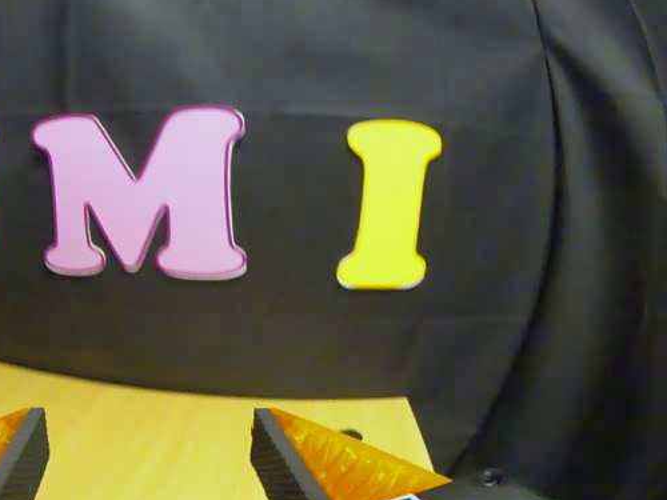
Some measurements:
* **distance from camera to pixel (294, 87) (cm):** 62.8
* **pixel (110, 108) / pixel (95, 491) distance (cm):** 69.2
* **pixel (95, 491) depth from viewpoint (cm):** 47.0
* **3D dist pixel (294, 87) to pixel (138, 311) (cm):** 50.8
* **distance from camera to pixel (271, 188) (cm):** 65.7
* **pixel (375, 20) observed depth (cm):** 63.1
* **depth of pixel (386, 438) (cm):** 73.4
* **pixel (110, 108) z distance from camera (cm):** 56.8
